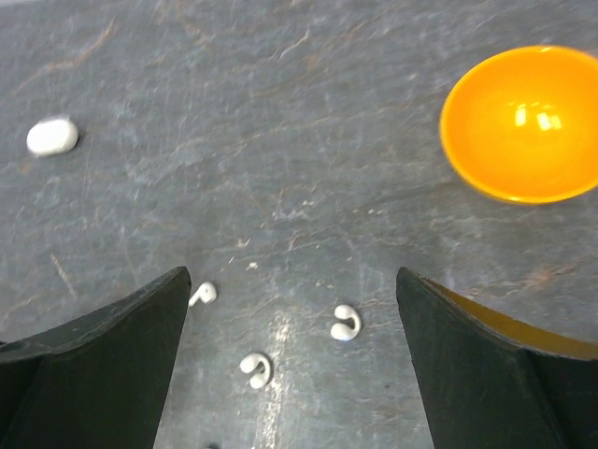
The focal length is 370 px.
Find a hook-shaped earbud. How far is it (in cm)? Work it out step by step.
Position in the image: (341, 332)
Edges: (343, 341), (350, 307)
Size in pixels = √((350 − 343)² + (341 − 307)²) = 35 px
True size ≈ 2.7 cm
Depth = focal length × true size / size in pixels = 370 × 2.7 / 35 = 28.5 cm
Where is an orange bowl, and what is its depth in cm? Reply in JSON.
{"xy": [519, 116], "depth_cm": 27.4}
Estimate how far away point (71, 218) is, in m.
0.42
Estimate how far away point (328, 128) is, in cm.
34.6
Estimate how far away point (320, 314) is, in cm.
30.9
